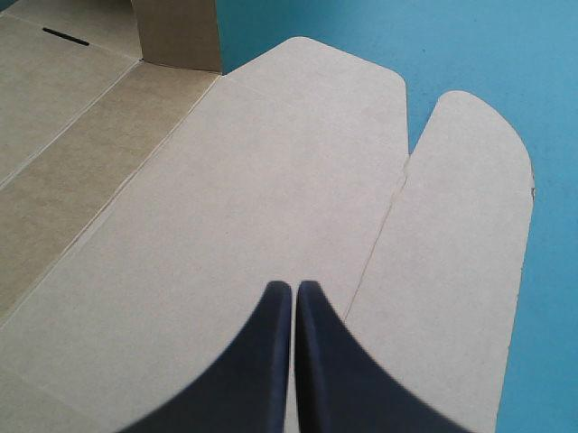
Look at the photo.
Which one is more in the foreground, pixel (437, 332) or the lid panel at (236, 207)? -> pixel (437, 332)
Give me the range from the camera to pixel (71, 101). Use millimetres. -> 399 millimetres
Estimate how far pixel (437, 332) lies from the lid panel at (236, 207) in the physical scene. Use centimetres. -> 16.4 centimetres
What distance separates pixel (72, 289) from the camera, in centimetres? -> 29.4 centimetres
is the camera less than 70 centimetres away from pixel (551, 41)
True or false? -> true
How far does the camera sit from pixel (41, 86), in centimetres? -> 40.9 centimetres
